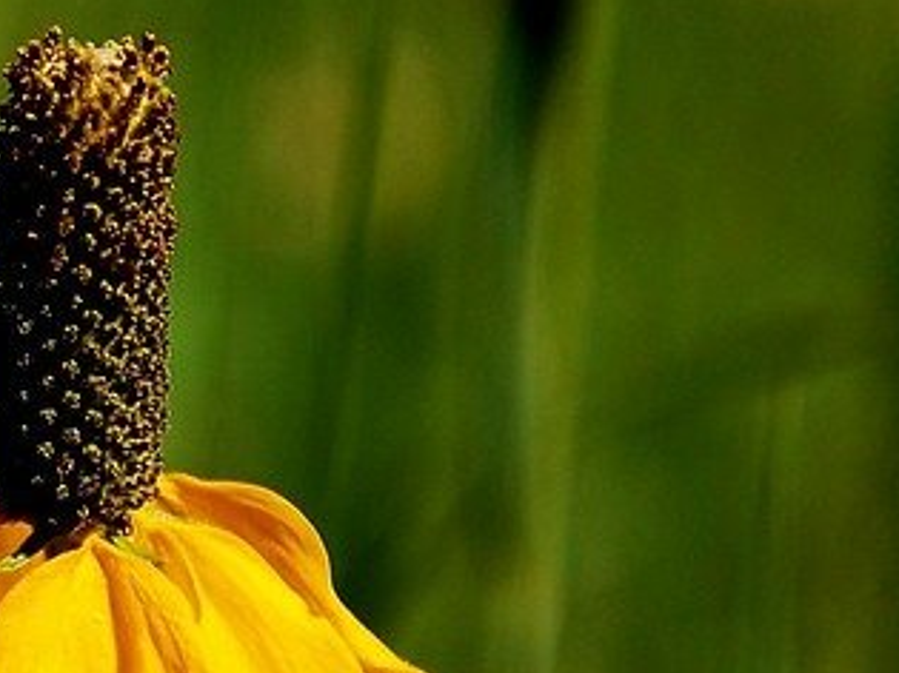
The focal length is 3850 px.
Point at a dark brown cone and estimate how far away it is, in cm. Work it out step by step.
Location: (75, 286)
Edges: (58, 537), (87, 47)
Apparent size = √((87 - 58)² + (537 - 47)²) = 491 px
Real size ≈ 3.1 cm
Depth = focal length × real size / apparent size = 3850 × 3.1 / 491 = 24.3 cm
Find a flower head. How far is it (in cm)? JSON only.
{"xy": [81, 611], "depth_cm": 23.6}
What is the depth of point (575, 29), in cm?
29.1
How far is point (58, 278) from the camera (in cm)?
23.9
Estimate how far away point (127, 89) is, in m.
0.240
